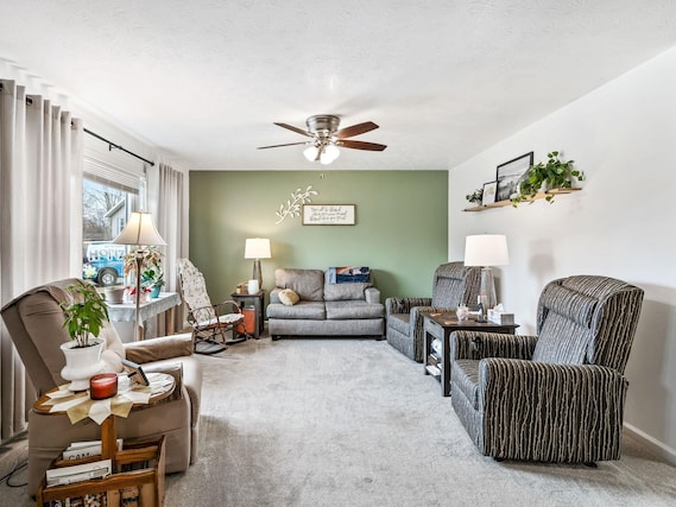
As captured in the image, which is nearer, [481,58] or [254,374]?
[481,58]

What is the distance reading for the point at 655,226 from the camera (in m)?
2.31

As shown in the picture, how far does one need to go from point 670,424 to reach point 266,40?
3317mm

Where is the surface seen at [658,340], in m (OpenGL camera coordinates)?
(1.99, -0.54, -2.28)

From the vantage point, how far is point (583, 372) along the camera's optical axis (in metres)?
2.09

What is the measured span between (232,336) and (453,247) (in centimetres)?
356

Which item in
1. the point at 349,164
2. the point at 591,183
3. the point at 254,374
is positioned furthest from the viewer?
the point at 349,164

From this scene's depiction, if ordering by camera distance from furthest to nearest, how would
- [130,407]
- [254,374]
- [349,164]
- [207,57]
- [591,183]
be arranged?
[349,164]
[254,374]
[591,183]
[207,57]
[130,407]

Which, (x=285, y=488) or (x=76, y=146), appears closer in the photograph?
(x=285, y=488)

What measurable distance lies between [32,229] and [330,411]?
2.54 meters

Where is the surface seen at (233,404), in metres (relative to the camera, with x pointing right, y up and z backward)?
(-0.85, -1.23, -2.92)

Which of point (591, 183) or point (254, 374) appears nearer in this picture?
point (591, 183)

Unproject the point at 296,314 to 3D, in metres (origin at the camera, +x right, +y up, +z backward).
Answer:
(-0.57, -0.82, -4.89)

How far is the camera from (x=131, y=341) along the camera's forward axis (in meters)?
3.48

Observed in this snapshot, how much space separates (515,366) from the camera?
7.01ft

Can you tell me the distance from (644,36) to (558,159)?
3.95ft

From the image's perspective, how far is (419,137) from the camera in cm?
402

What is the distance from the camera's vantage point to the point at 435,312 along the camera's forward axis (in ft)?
12.3

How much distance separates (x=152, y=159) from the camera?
179 inches

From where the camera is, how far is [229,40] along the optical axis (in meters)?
2.10

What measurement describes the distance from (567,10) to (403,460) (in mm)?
2617

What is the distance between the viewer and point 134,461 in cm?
172

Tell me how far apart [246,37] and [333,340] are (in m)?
3.78
